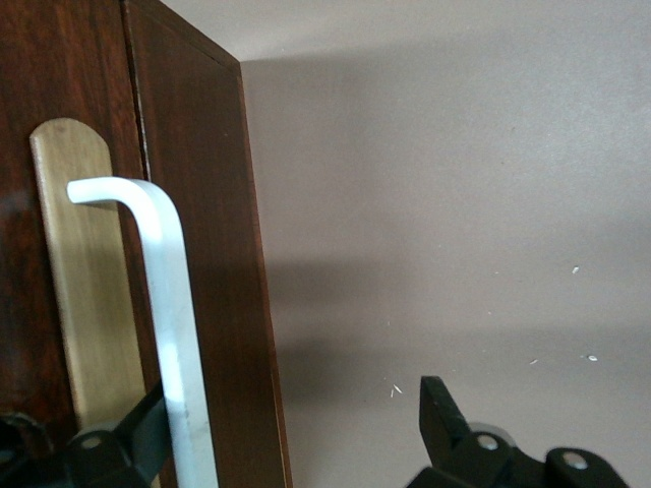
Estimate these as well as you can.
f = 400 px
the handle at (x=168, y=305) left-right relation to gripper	Left.
